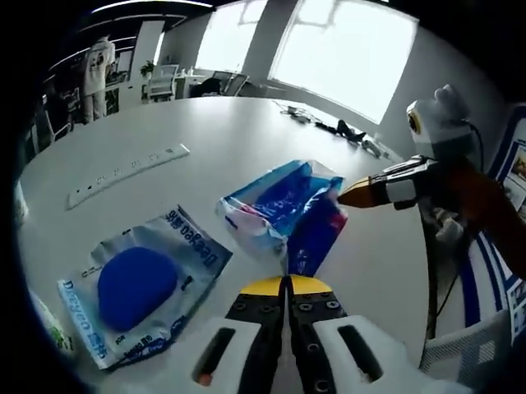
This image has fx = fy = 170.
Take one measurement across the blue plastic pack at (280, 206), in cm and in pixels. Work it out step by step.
Real span ≈ 10.0 cm
Endpoints: (246, 185), (335, 239)
Span in pixels = √((335 − 246)² + (239 − 185)²) = 104 px
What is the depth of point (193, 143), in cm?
36.2
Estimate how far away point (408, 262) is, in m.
0.270
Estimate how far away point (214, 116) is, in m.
0.543
